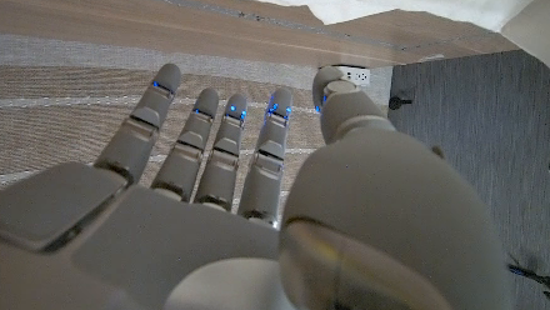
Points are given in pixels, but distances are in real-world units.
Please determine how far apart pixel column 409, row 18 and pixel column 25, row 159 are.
0.62 m
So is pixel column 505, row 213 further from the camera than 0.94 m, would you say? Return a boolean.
True
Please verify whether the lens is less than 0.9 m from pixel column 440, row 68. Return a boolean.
False
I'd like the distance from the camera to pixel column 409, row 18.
0.38 m
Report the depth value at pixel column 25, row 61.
0.41 m
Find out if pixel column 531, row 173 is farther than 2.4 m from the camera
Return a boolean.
False
